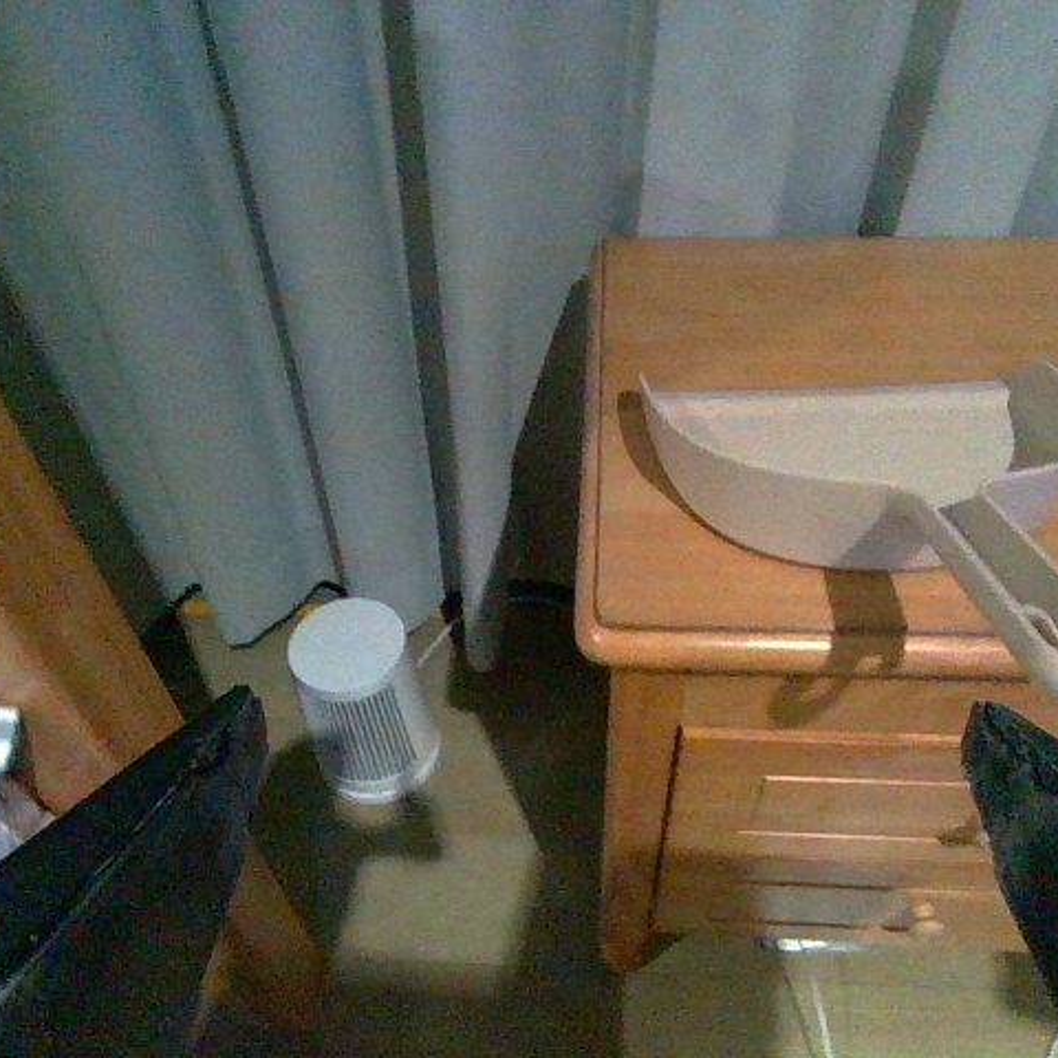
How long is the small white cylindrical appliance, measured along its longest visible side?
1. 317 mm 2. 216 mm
2. 216 mm
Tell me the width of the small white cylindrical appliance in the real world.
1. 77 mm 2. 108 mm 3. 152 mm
2. 108 mm
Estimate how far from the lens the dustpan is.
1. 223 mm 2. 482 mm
2. 482 mm
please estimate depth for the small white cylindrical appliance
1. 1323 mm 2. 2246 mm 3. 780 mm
3. 780 mm
